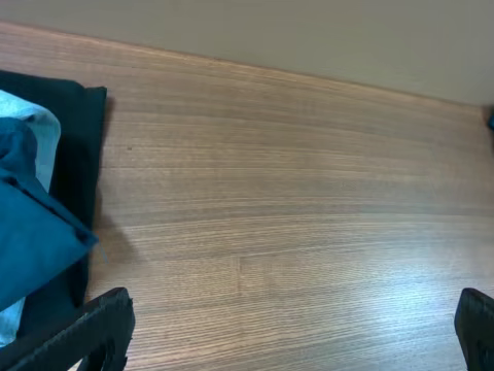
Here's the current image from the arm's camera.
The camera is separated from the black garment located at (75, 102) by 0.358 meters.
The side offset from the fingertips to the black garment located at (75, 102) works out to 0.240 meters left.
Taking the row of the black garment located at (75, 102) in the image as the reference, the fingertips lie below it.
